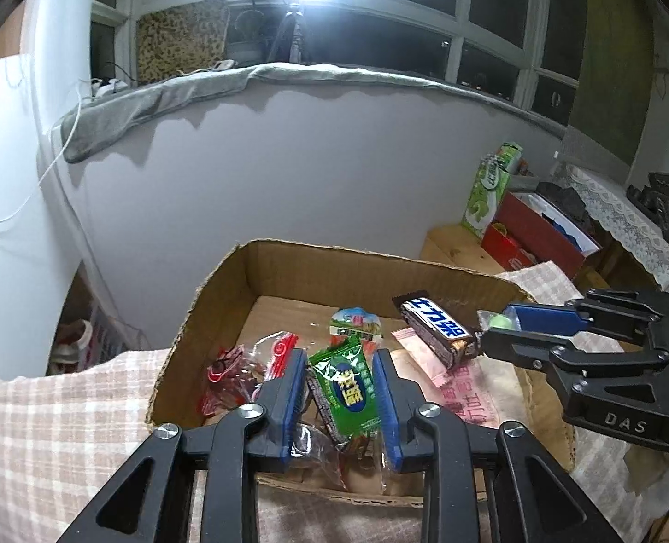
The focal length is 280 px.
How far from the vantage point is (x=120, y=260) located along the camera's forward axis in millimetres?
539

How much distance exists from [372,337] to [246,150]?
46.5cm

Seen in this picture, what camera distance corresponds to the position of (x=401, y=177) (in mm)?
688

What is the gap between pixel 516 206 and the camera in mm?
669

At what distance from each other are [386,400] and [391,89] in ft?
2.07

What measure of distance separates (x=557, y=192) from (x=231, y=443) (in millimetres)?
1202

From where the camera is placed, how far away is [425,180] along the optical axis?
0.72 metres

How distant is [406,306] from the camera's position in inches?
8.07

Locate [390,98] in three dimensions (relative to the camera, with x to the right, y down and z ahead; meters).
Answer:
(0.120, -0.385, 0.536)

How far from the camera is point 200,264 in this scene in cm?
63.8

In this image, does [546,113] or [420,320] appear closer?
[420,320]

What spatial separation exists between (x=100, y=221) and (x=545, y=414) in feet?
2.53

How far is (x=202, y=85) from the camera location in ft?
1.28

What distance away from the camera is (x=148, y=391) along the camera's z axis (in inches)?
7.15

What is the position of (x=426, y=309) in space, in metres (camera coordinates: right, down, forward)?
(0.067, 0.027, 0.199)

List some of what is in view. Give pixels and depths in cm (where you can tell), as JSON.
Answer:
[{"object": "checked cloth", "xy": [59, 420]}, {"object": "cardboard box", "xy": [275, 263], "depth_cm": 23.9}]

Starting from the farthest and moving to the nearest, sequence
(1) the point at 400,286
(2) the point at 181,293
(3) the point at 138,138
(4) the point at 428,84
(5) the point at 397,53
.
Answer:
(5) the point at 397,53
(2) the point at 181,293
(4) the point at 428,84
(3) the point at 138,138
(1) the point at 400,286

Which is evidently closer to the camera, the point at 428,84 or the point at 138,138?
the point at 138,138
